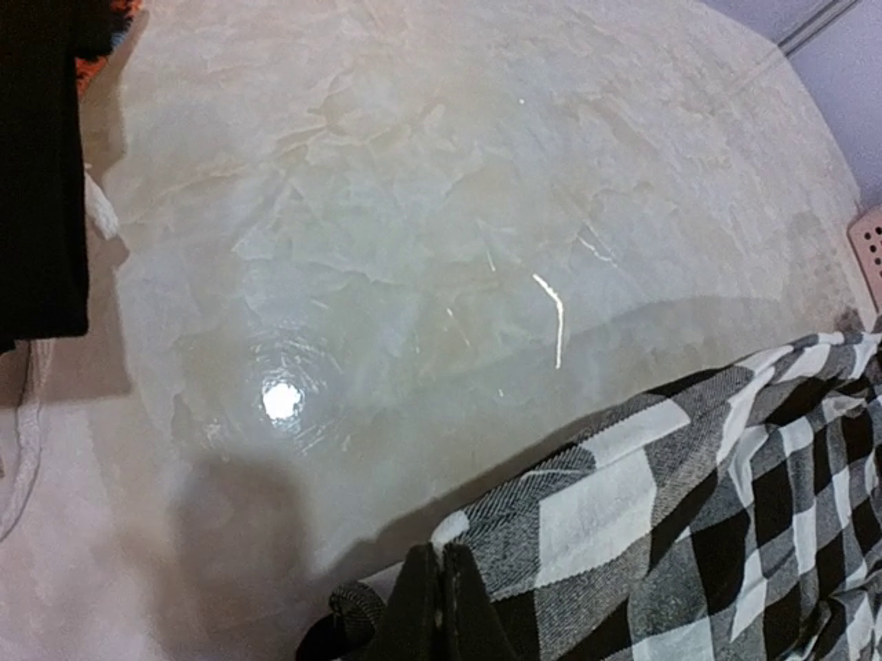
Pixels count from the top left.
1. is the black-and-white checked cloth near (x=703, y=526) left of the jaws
no
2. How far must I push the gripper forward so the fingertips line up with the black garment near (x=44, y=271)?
about 0.9 centimetres
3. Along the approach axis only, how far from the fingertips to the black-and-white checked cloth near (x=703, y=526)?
about 5.6 centimetres
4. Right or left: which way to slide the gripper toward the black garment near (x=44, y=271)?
left
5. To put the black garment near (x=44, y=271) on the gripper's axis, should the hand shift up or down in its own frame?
up
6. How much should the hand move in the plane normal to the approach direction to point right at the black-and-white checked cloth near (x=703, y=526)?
11.6 centimetres to the right, 6.6 centimetres down
